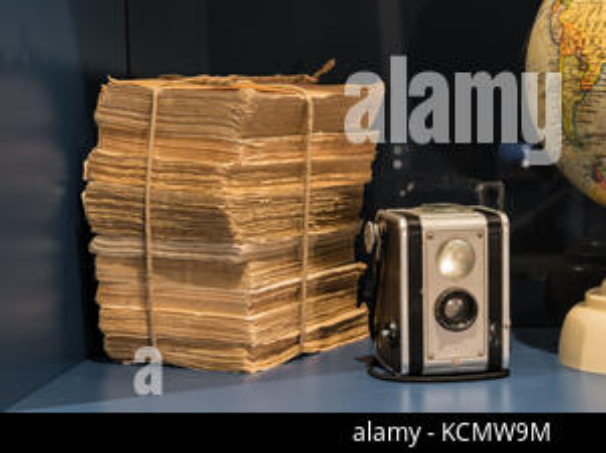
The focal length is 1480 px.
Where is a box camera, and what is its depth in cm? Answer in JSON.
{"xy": [441, 290], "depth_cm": 99.2}
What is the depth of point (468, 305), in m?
1.001
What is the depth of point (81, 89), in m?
1.084
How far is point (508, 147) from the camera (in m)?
1.186
